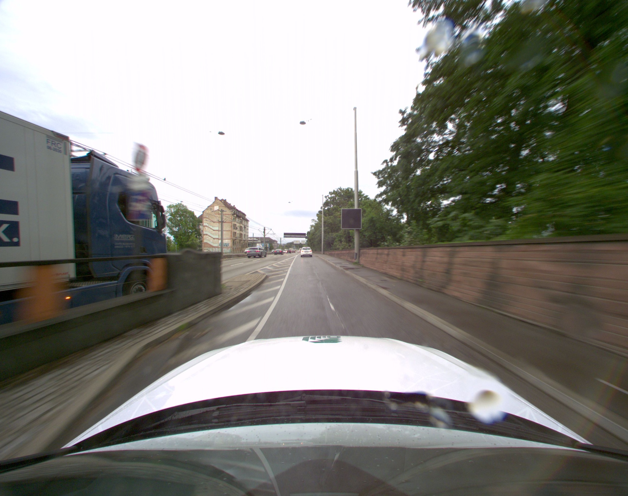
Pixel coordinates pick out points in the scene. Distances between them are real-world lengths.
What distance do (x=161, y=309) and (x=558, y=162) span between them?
8.88 meters

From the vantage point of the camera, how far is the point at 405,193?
17890 mm

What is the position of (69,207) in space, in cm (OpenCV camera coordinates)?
(-507, -78, 479)

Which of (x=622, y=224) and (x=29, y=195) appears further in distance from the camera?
(x=29, y=195)

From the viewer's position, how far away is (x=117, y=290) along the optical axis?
19.4ft

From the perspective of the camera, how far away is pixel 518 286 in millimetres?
4364

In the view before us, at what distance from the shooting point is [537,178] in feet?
17.2

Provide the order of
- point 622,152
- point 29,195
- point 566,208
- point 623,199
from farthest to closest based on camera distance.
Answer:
point 29,195 → point 622,152 → point 566,208 → point 623,199

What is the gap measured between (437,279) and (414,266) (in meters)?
1.60

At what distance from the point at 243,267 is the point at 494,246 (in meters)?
14.9

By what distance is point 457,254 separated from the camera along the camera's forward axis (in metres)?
6.24

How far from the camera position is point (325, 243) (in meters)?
47.0

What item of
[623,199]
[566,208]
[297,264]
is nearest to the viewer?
[623,199]

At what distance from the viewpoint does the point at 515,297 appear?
4.42m

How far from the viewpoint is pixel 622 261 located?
2.98m

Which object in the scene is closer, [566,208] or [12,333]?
[12,333]

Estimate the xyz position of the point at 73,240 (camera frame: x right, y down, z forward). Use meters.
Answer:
(-5.06, -0.12, 4.85)

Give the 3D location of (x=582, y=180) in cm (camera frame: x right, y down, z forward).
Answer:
(503, -124, 447)

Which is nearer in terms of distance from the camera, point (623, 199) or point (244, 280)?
point (623, 199)

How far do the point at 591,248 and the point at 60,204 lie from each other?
358 inches

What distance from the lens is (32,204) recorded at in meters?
5.08

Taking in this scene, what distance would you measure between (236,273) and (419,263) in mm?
10220

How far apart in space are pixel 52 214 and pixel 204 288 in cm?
322
